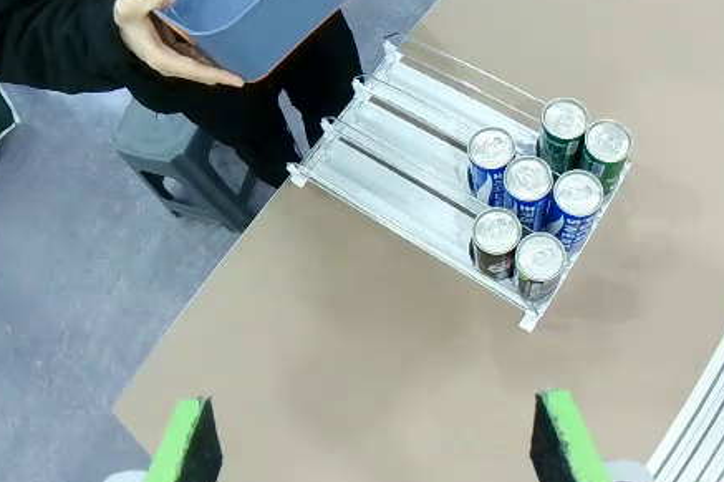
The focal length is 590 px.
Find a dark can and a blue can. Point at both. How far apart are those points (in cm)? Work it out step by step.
Dark can: at (497, 231), depth ≈ 61.2 cm
Blue can: at (527, 178), depth ≈ 60.7 cm
Difference in the image plane ≈ 6.4 cm
Depth difference = 61.2 - 60.7 = 0.5 cm
Straight-line distance = sqrt(difference in the image plane^2 + depth difference^2) = sqrt(6.4^2 + 0.5^2) = 6.4 cm
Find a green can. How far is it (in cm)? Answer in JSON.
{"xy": [608, 139], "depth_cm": 60.1}
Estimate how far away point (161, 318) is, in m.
1.771
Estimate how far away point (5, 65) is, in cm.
64.6
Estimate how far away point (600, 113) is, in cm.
76.3
